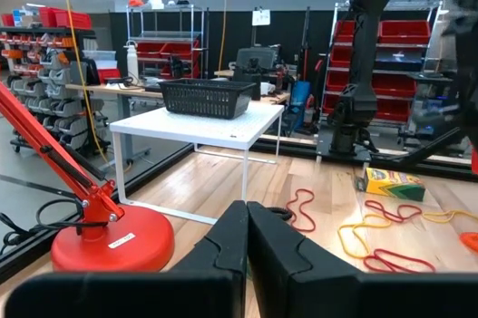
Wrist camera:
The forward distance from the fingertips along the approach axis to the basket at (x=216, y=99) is 0.40 m.
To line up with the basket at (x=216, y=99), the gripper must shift left.
